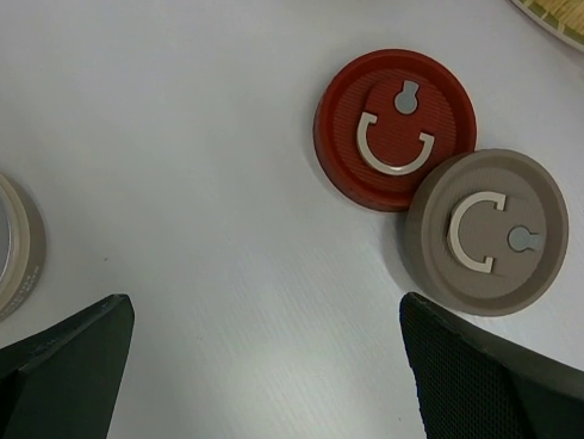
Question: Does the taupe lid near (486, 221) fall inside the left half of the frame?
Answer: No.

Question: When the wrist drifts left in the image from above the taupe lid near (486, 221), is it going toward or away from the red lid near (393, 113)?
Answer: Toward.

